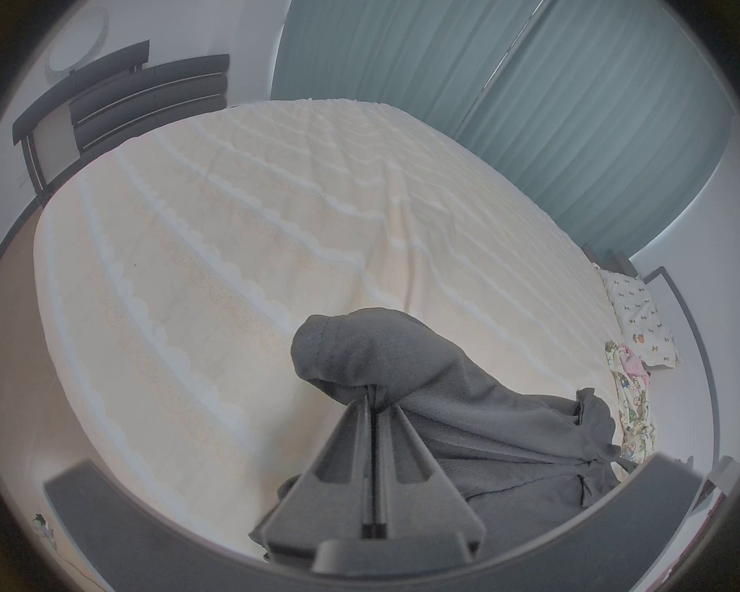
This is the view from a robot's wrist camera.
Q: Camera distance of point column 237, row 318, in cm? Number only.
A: 13.9
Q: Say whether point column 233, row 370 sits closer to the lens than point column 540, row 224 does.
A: yes
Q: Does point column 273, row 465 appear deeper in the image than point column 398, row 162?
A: no
